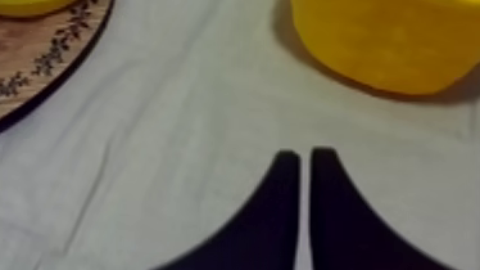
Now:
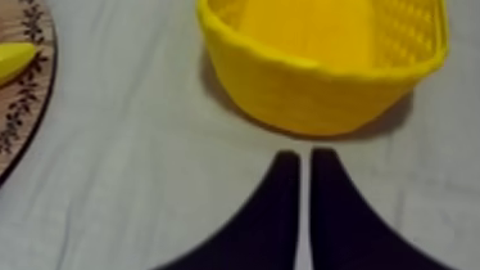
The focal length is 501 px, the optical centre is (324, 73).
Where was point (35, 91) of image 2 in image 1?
[87, 20]
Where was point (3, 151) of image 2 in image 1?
[42, 72]
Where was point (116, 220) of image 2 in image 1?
[164, 158]
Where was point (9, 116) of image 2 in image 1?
[55, 41]
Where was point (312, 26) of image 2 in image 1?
out of view
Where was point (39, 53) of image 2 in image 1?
out of view
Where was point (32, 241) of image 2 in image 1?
[59, 171]
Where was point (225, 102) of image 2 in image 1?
[298, 53]
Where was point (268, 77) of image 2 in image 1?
out of view
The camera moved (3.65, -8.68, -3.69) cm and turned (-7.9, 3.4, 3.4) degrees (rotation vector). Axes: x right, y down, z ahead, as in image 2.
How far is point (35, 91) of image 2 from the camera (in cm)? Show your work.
Same point in image 1: (87, 20)
Lens distortion: too large to triangulate
Depth: about 35.1 cm
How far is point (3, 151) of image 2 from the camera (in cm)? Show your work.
Same point in image 1: (42, 72)
Lens distortion: too large to triangulate
Depth: about 31.6 cm
